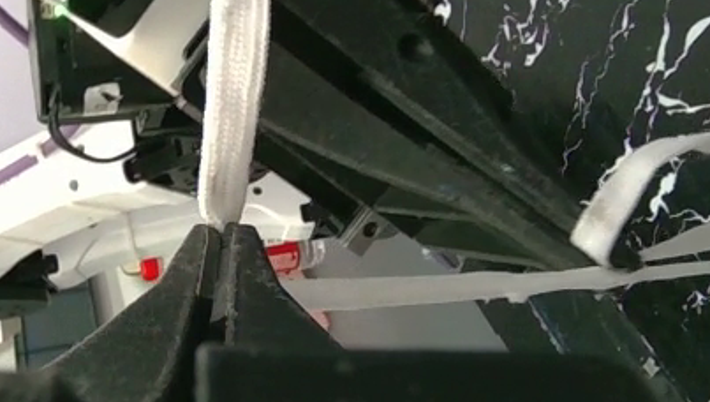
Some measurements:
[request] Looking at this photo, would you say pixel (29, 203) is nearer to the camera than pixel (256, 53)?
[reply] nope
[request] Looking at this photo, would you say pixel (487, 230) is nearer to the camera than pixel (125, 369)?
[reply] nope
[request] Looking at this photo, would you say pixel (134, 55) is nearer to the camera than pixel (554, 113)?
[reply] yep
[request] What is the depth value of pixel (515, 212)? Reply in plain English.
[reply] About 206 mm.
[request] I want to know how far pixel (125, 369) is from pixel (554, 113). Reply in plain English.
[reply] roughly 488 mm
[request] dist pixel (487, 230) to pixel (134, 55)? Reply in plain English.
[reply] They're about 112 mm apart.
